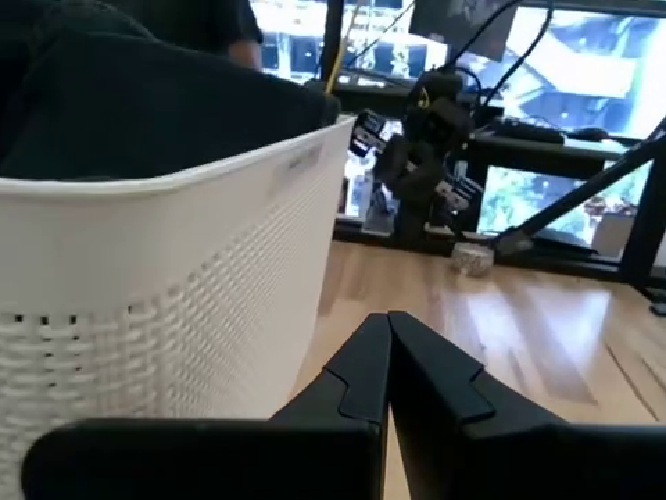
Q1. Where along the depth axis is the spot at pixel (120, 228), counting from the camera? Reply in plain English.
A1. 8.9 cm from the camera.

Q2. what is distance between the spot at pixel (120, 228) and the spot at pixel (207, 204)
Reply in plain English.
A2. 3.0 cm

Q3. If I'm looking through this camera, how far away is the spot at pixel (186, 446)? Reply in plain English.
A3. I'd estimate 3.5 cm.

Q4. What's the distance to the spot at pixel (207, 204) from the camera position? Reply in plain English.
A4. That's 11.6 cm.

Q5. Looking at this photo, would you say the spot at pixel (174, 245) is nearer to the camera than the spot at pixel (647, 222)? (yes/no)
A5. Yes

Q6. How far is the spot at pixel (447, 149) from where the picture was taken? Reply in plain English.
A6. I'd say 56.8 cm.

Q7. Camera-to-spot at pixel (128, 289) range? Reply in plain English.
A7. 9.7 cm.

